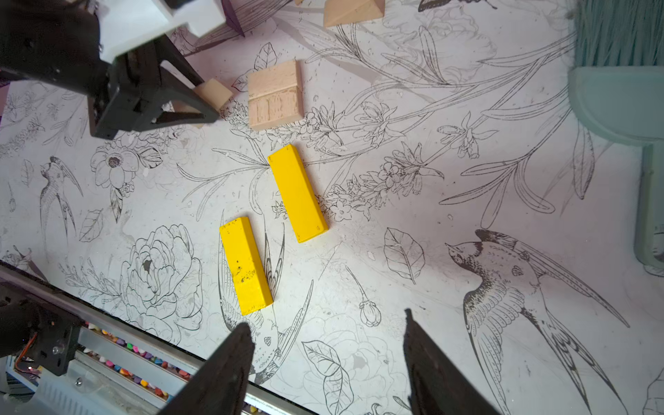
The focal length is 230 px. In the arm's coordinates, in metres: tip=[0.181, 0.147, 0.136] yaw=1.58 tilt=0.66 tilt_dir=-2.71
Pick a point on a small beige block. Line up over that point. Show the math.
Small beige block: pixel (275, 84)
Spot straight below the gripper: (370, 280)
Offset right in the picture: about -0.095 m
Offset up in the picture: about 0.189 m
Picture right, in the arm's axes = (cos(yaw), sin(yaw)) = (cos(1.58), sin(1.58)) = (-0.009, 1.000)
Picture up, in the arm's axes = (-sin(yaw), cos(yaw)) = (-1.000, -0.009)
Move = offset right * picture right + offset up * picture up = -0.095 * (-0.009, 1.000) + 0.189 * (-1.000, -0.009) = (-0.188, -0.097) m
New position = tip + move = (0.181, 0.147) + (-0.188, -0.097) = (-0.007, 0.050) m
Length of the move = sqrt((-0.188)^2 + (-0.097)^2) = 0.212 m
Lined up already (within 0.02 m)? 0.212 >= 0.02, so no
